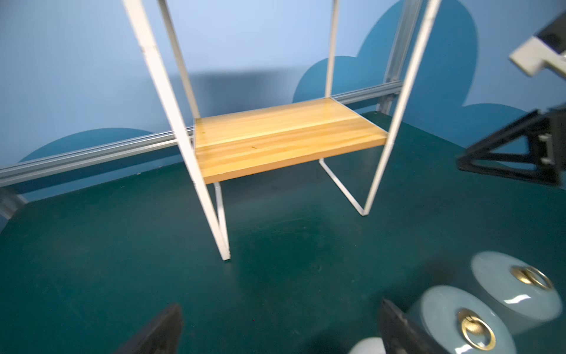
For this image, is the camera closer to the spot at (500,10) or not, when compared with the spot at (278,113)? (yes/no)
Answer:
No
Estimate depth: the spot at (75,144).
Answer:
47.1 centimeters
Are the camera and the spot at (213,242) separated by more than 10 centimeters? (yes/no)
Answer:
Yes
